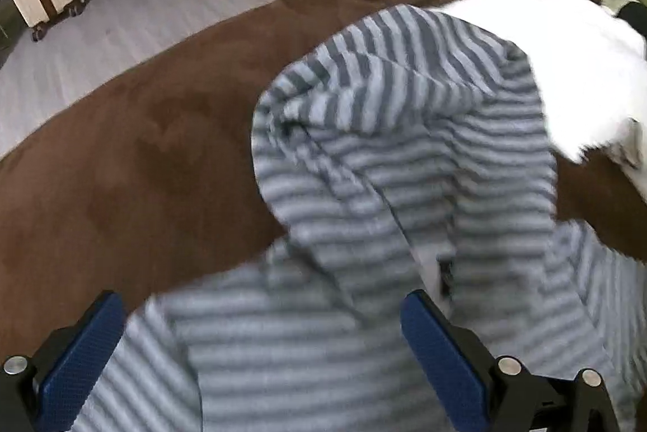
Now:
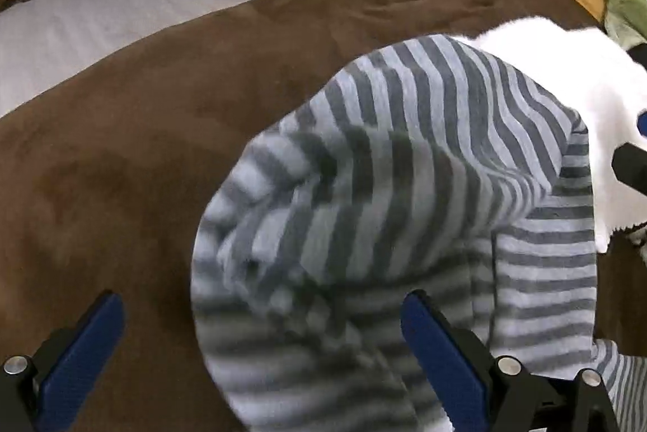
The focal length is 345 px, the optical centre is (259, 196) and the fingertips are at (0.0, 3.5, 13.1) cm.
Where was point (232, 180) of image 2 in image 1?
[273, 85]
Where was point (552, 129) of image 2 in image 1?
[489, 55]
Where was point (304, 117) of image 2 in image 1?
[312, 54]
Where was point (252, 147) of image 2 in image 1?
[284, 71]
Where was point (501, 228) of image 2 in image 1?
[456, 121]
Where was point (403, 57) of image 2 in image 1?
[376, 21]
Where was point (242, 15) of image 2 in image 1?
[275, 9]
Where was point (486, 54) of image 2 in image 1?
[437, 13]
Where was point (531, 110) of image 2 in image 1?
[474, 45]
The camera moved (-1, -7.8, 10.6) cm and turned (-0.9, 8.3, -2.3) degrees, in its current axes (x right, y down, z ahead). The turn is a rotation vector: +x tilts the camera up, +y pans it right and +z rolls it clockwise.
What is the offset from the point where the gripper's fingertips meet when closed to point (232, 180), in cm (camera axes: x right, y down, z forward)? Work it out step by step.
Same point in image 1: (273, 85)
Lens distortion: small
Corrected for the turn = (273, 85) rotated by (0.9, -8.3, 2.3) degrees = (227, 78)
Disparity in y = 78 - 180 = -102 px
Pixels from centre = 78 - 196 = -118 px
Depth = (focal length * move down - pixels from centre * move ahead) / disparity = (345 * (-7.8) - (-118) * 10.6) / (-102) = (-2691 - (-1250.8)) / (-102) = -1440.2 / (-102) = 14.1 cm
Right of the camera = (x - centre x) * depth / focal length = (232 - 259) * 14.1 / 345 = -1.1 cm
Down from the camera = (y - centre y) * depth / focal length = (180 - 196) * 14.1 / 345 = -0.7 cm
From the fingertips = (right, down, depth) - fingertips = (-1.1, -0.7, 14.1) - (0.0, 3.5, 13.1) = (-1.1, -4.2, 1.0) cm
Between the fingers? no
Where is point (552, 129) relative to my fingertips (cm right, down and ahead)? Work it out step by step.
Same point in image 1: (489, 55)
Lens distortion: too large to triangulate
Depth: about 15.7 cm
Right of the camera: about 18.7 cm
Down from the camera: about -4.3 cm
From the fingertips = (right, down, depth) - fingertips = (18.7, -4.3, 15.7) - (0.0, 3.5, 13.1) = (18.7, -7.8, 2.6) cm
Between the fingers? no
